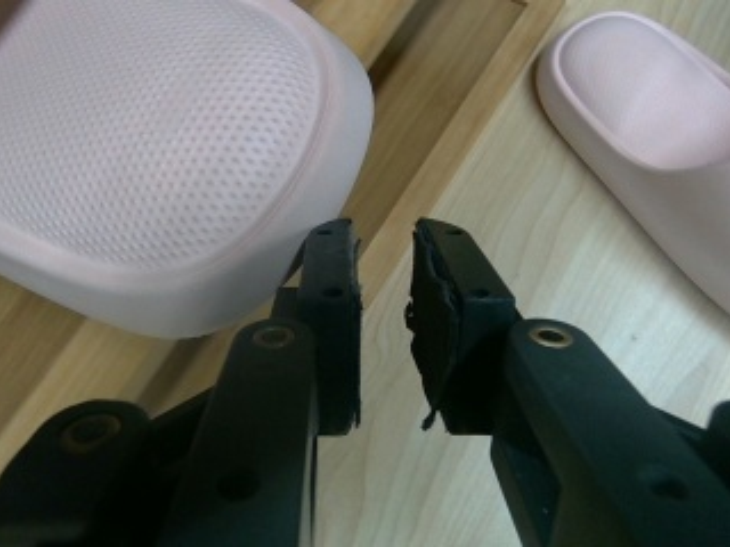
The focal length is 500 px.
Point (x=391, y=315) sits 0.309 m from the camera.
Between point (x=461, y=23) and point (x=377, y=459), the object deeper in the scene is point (x=461, y=23).
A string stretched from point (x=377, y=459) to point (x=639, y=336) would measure 0.168 m.
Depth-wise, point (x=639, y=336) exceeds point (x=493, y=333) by 0.204 m.
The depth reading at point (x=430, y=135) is 0.334 m.
